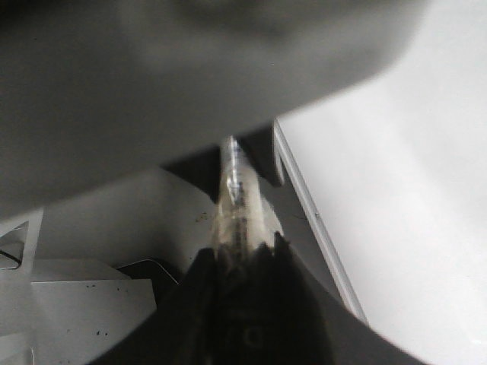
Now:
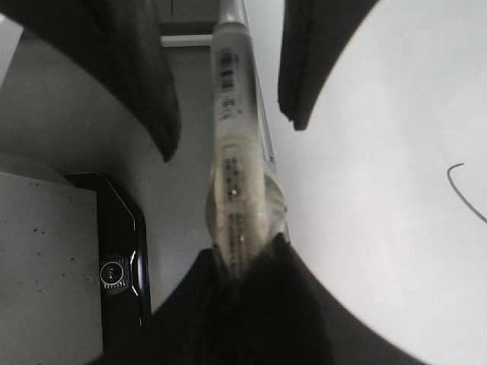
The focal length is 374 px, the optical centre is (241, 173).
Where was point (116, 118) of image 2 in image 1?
[159, 201]
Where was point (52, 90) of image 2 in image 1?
[98, 188]
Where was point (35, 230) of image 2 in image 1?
[97, 333]
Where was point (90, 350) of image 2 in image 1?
out of view
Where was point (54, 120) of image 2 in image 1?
[103, 216]
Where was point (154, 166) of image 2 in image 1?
[203, 241]
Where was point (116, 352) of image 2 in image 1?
on the gripper
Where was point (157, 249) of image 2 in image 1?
hidden
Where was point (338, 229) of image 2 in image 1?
[412, 280]
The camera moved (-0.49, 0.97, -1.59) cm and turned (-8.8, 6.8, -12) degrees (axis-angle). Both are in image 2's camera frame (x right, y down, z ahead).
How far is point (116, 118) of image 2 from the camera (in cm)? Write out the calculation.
Match in image 1: (159, 201)
Lens distortion: small
With the camera's turn undone = (159, 201) rotated by (8.8, -6.8, 12) degrees = (113, 121)
Disparity in x = 113 − 116 = -3 px, too small to triangulate
Depth ≈ 111.9 cm
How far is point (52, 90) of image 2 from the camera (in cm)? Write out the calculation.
Match in image 1: (98, 188)
Lens distortion: small
With the camera's turn undone = (98, 188) rotated by (8.8, -6.8, 12) degrees = (49, 93)
Disparity in x = 49 − 52 = -3 px, too small to triangulate
Depth ≈ 111.8 cm
